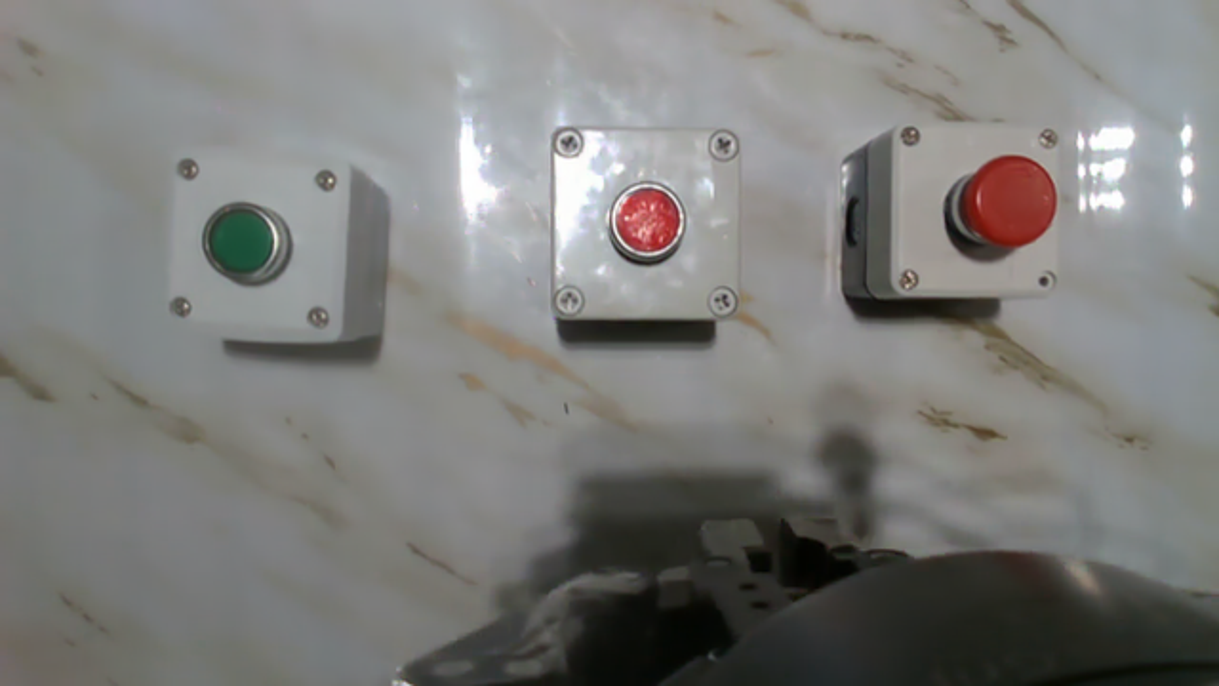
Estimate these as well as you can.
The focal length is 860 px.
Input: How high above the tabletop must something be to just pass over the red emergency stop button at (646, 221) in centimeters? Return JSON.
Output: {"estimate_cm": 9.5}
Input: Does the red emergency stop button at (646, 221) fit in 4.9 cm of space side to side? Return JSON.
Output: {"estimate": true}
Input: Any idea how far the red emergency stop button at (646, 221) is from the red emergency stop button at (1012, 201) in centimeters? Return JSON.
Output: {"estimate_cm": 13.9}
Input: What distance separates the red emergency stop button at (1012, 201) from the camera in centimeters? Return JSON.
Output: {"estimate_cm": 32.8}
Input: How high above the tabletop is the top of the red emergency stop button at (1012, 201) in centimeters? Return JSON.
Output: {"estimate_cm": 9.6}
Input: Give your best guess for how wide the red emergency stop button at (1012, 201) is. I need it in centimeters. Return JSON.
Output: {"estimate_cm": 3.6}
